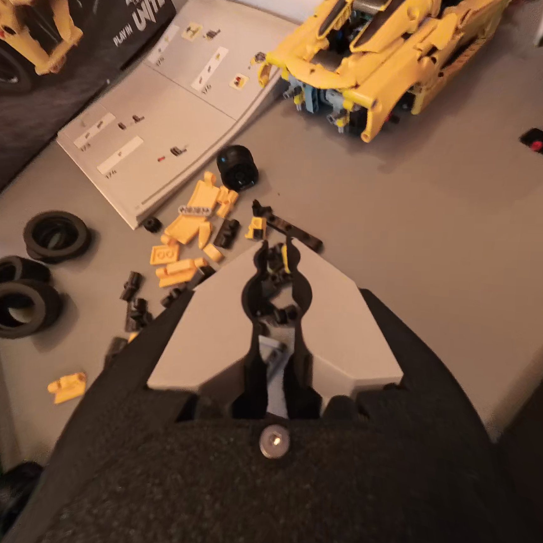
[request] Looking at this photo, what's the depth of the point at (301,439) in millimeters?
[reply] 51 mm
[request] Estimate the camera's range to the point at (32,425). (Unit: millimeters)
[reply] 196 mm
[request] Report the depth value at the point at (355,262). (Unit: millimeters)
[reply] 177 mm
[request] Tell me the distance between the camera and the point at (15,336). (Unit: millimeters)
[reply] 197 mm
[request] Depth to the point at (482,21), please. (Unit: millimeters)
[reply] 185 mm
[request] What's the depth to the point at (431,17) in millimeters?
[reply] 173 mm
